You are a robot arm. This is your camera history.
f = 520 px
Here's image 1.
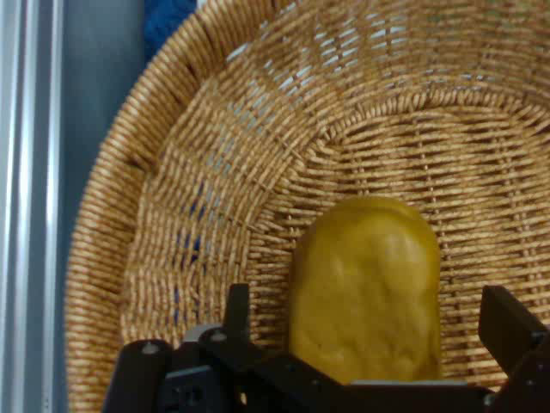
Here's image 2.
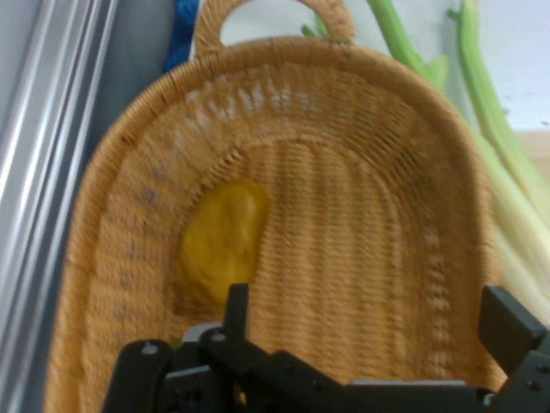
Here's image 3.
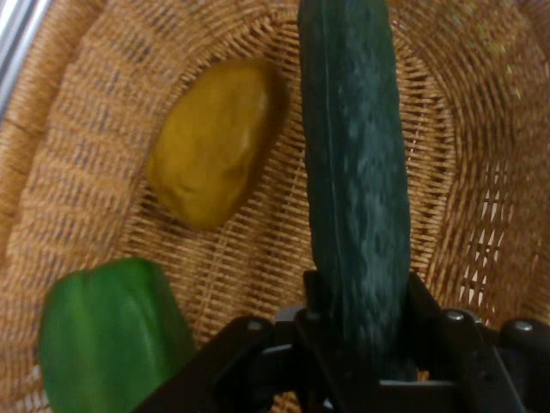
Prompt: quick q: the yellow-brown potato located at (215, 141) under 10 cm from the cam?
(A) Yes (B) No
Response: (B) No

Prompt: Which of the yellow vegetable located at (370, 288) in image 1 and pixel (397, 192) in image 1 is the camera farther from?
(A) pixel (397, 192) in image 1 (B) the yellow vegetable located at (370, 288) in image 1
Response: (A) pixel (397, 192) in image 1

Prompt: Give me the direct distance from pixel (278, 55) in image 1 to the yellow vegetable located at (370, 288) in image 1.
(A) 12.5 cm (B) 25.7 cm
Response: (A) 12.5 cm

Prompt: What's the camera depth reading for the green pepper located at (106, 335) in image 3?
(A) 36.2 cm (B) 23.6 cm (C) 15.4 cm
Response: (B) 23.6 cm

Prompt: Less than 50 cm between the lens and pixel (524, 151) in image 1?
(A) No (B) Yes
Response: (B) Yes

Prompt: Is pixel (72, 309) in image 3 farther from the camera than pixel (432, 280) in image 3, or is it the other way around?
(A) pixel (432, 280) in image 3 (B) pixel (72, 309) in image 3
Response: (A) pixel (432, 280) in image 3

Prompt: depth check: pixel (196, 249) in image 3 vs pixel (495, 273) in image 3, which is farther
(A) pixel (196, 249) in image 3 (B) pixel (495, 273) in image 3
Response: (A) pixel (196, 249) in image 3

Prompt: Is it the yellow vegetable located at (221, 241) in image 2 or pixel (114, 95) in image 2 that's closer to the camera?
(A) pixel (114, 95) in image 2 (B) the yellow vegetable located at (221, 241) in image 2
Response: (B) the yellow vegetable located at (221, 241) in image 2

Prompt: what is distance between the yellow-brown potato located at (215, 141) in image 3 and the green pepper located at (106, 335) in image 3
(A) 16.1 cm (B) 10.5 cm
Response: (B) 10.5 cm

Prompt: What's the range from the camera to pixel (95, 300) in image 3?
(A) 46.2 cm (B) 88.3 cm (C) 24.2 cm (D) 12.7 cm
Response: (C) 24.2 cm

